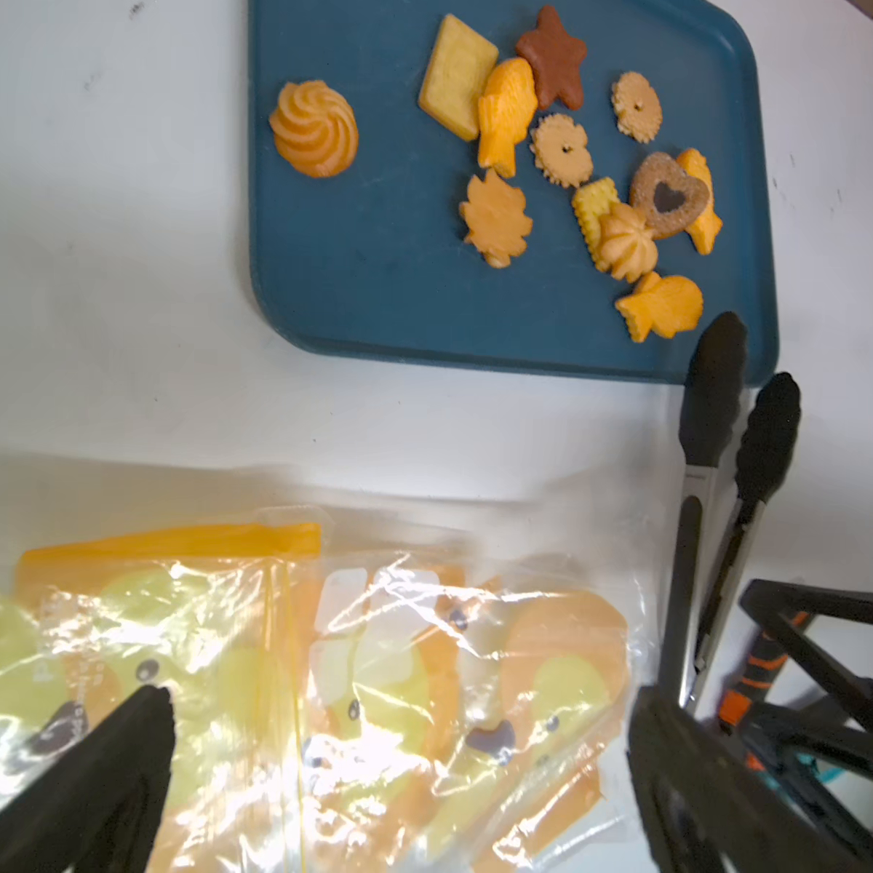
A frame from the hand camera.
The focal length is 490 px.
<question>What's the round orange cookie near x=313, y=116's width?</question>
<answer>3.8 centimeters.</answer>
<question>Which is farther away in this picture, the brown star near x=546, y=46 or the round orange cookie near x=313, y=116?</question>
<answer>The brown star.</answer>
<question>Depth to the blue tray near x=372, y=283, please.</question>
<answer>24.1 centimeters.</answer>
